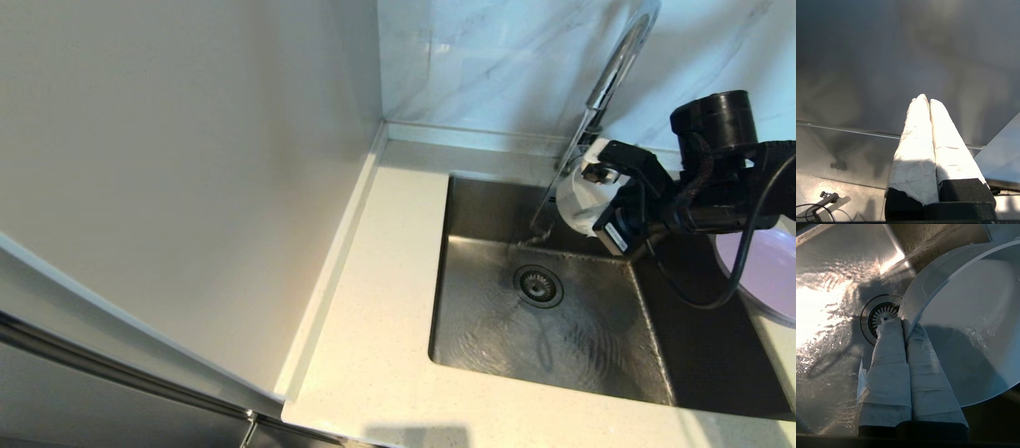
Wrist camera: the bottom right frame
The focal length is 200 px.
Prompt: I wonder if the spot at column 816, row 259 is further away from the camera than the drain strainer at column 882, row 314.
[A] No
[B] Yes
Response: A

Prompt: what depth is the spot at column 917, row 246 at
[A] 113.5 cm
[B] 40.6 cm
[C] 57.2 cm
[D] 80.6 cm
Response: B

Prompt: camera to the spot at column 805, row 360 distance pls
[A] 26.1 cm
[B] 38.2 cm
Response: B

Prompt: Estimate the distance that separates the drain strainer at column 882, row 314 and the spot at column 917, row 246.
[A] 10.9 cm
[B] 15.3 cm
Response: B

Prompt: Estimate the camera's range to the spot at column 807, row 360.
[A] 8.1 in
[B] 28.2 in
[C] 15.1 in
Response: C

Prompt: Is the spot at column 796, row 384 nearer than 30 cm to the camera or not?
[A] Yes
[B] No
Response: B

